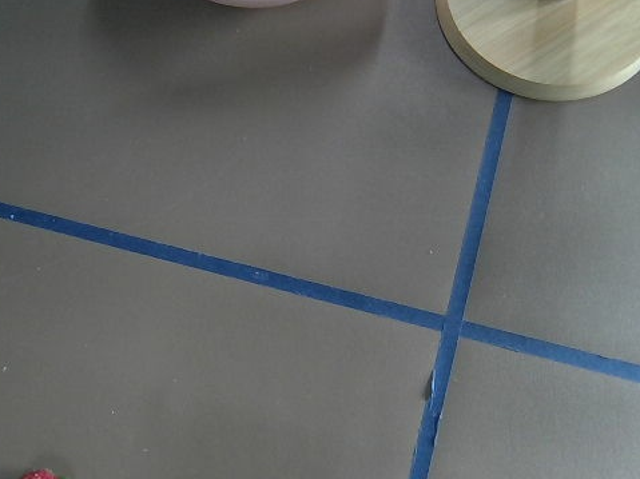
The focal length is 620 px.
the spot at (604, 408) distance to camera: 36 centimeters
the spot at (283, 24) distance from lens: 42 centimeters
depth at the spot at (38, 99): 41 centimeters
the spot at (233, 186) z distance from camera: 39 centimeters
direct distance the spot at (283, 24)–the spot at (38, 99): 17 centimeters
